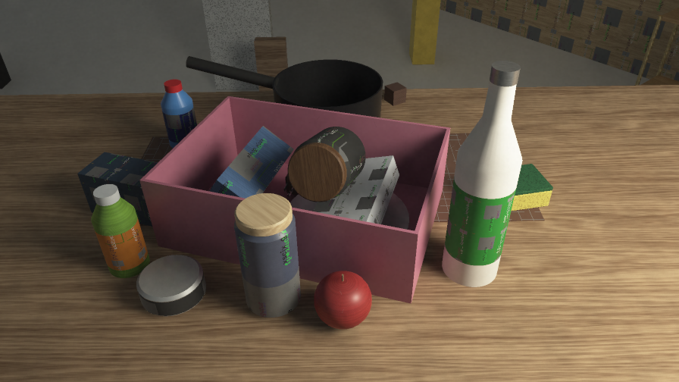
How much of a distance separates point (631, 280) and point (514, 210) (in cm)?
19.3

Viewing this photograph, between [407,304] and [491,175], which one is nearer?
[491,175]

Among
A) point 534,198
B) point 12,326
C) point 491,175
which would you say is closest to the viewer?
point 491,175

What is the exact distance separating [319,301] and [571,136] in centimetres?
65.5

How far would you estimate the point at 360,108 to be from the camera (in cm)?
92.6

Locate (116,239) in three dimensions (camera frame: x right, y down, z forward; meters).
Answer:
(-0.293, 0.063, 0.714)

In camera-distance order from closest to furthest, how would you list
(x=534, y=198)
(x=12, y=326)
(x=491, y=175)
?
(x=491, y=175), (x=12, y=326), (x=534, y=198)

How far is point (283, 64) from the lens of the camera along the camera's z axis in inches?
102.52

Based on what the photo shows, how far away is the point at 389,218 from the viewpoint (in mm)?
833

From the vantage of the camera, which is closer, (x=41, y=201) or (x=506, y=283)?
(x=506, y=283)

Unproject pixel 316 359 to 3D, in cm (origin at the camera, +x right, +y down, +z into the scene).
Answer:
(-2.7, 20.0, 64.4)

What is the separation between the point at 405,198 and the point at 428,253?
0.13m

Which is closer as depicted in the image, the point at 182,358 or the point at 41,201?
the point at 182,358

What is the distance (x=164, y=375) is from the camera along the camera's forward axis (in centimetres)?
62.9

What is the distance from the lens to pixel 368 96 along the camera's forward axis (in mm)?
1064

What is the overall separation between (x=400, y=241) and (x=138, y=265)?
1.209 ft

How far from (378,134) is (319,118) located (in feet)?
0.33

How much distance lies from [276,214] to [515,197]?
1.351 feet

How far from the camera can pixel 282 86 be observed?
103.4 centimetres

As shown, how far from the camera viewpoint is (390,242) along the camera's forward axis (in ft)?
2.17

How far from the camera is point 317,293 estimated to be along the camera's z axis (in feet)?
2.17

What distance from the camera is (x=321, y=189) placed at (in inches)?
28.15

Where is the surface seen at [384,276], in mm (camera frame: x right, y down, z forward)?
(58, 109, 697)
